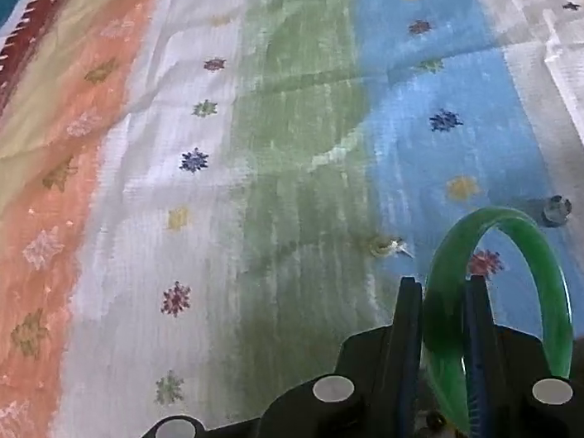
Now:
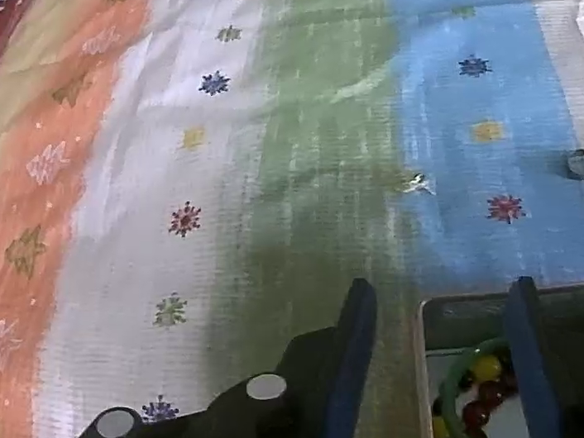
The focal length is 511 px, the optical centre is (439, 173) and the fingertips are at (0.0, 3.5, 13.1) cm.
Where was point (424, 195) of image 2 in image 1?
[403, 259]
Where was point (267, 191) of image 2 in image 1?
[252, 267]
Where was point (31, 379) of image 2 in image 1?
out of view
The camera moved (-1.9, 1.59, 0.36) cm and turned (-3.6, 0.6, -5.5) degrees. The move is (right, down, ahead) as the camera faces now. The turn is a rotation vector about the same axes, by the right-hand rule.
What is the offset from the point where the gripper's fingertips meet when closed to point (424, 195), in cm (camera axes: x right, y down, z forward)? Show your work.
Match in image 1: (403, 259)
Lens distortion: small
With the camera's turn undone = (403, 259) rotated by (3.6, -0.6, 5.5) degrees = (391, 222)
Parallax in x = 391 - 424 = -33 px
Pixels from centre = 391 - 439 = -48 px
Depth = (focal length * move right - pixels from centre * move ahead) / parallax = (511 * (-1.9) - (-48) * 0.36) / (-33) = (-970.9 - (-17.28)) / (-33) = -953.62 / (-33) = 28.9 cm
Right of the camera = (x - centre x) * depth / focal length = (424 - 439) * 28.9 / 511 = -0.8 cm
Down from the camera = (y - centre y) * depth / focal length = (195 - 173) * 28.9 / 511 = 1.2 cm
From the fingertips = (right, down, depth) - fingertips = (-0.8, 1.2, 28.9) - (0.0, 3.5, 13.1) = (-0.8, -2.3, 15.8) cm
Between the fingers? no
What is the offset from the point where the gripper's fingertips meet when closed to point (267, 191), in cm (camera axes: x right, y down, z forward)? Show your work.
Match in image 1: (252, 267)
Lens distortion: too large to triangulate
Depth: about 28.0 cm
Right of the camera: about -9.8 cm
Down from the camera: about 1.0 cm
From the fingertips = (right, down, depth) - fingertips = (-9.8, 1.0, 28.0) - (0.0, 3.5, 13.1) = (-9.8, -2.5, 14.9) cm
Between the fingers? no
